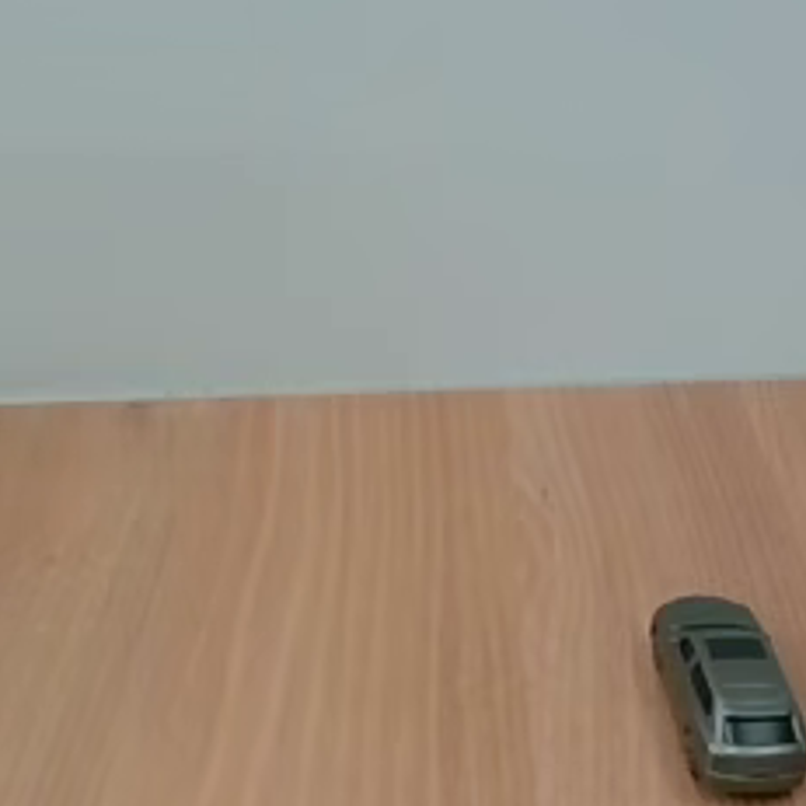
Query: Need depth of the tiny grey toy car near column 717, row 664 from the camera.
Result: approximately 320 mm
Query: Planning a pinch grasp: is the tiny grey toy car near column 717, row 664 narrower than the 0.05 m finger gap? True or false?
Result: true
